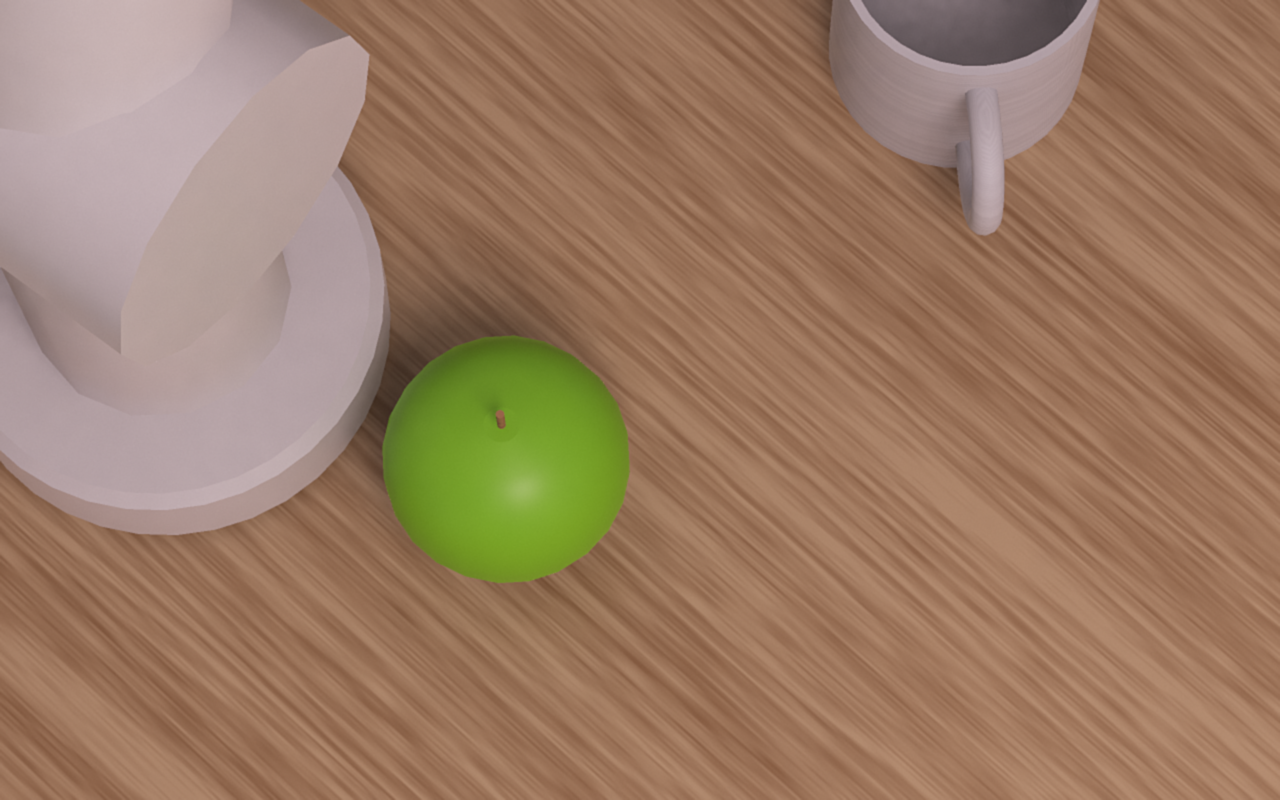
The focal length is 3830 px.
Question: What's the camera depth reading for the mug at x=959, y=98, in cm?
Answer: Maybe 116.2 cm.

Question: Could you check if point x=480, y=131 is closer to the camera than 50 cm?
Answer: No.

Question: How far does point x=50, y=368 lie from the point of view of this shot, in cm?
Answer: I'd say 116.1 cm.

